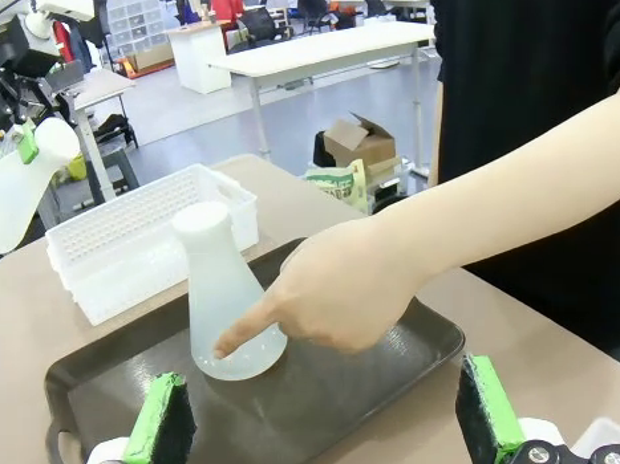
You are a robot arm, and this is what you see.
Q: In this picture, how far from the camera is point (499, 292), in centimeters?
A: 53.5
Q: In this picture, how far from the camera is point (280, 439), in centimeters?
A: 40.3
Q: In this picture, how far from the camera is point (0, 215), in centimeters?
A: 46.1
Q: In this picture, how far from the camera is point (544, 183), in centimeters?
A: 29.3
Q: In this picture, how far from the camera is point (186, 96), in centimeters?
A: 572.3
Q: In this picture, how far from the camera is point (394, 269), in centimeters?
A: 29.3
